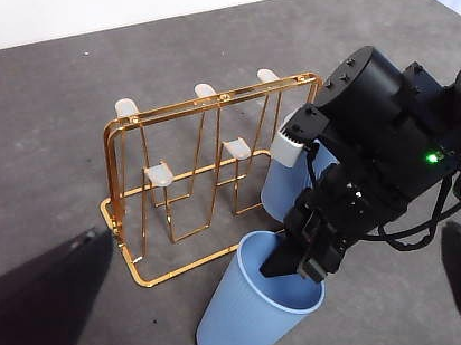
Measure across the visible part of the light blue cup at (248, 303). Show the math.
Physical size ≈ 6.7 cm
Endpoints: (223, 276), (280, 338)
Size in pixels = √((280 - 223)² + (338 - 276)²) = 84 px
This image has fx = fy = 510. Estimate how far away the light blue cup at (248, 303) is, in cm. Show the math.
Depth = focal length × physical size / size in pixels = 510 × 6.7 / 84 = 40.7 cm
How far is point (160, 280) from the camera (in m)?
0.523
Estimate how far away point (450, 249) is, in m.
0.126
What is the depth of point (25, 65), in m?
0.752
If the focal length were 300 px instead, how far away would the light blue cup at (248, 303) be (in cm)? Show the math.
Depth = focal length × physical size / size in pixels = 300 × 6.7 / 84 = 23.9 cm
